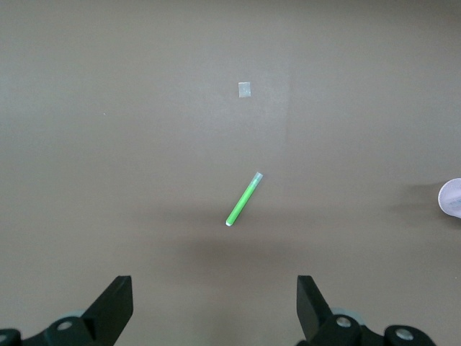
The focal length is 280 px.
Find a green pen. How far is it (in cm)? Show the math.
Location: (258, 176)
Edges: (227, 225), (260, 174)
Size in pixels = sqrt((260 - 227)^2 + (225 - 174)^2) = 61 px
Real size: about 13.1 cm
Distance from the camera = focal length * real size / size in pixels = 280 * 13.1 / 61 = 60.1 cm
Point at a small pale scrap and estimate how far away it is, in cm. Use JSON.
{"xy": [243, 86], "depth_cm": 57.5}
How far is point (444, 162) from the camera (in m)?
0.576
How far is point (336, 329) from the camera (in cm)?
10.0
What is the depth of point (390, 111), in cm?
56.9
